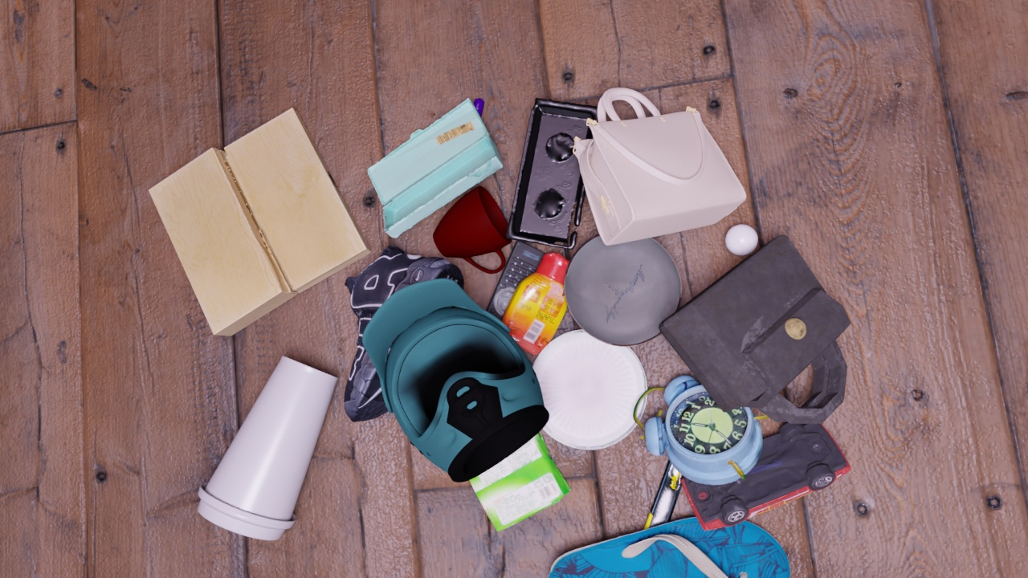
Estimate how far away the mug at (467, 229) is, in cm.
99.4
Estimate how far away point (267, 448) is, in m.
0.92
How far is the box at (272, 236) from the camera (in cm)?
107.1
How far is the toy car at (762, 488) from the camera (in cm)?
89.1
